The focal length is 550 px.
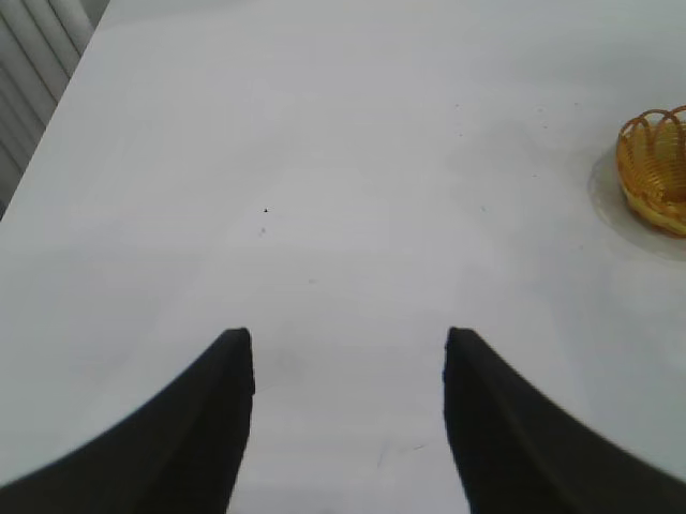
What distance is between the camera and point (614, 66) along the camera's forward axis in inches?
21.33

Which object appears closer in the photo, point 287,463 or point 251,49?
point 287,463

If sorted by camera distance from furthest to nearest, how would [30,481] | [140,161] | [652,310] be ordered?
[140,161], [652,310], [30,481]

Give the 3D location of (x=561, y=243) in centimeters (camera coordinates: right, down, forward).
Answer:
(15.8, 0.1, 41.7)

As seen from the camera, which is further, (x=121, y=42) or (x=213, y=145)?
(x=121, y=42)

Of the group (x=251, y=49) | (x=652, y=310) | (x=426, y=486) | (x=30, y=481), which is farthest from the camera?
(x=251, y=49)

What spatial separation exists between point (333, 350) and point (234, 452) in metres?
0.258

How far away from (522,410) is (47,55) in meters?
0.716

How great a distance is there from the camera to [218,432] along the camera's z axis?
9.6cm

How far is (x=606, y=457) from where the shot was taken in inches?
2.92

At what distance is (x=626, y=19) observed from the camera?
58.7 cm

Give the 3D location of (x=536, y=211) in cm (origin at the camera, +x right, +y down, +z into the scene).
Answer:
(14.6, -2.4, 43.5)

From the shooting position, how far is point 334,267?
40.2 cm

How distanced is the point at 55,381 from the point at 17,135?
44.7 centimetres

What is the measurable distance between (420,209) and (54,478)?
38.2 cm

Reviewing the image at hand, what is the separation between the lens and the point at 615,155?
1.544 ft

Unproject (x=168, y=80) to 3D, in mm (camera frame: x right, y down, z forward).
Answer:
(-169, -151, 520)

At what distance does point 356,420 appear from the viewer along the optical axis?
1.107ft

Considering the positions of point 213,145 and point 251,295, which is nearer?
point 251,295

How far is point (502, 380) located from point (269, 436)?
0.864 feet

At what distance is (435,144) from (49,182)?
0.317 m

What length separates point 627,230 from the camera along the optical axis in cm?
42.5

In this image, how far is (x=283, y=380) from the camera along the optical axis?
352 millimetres
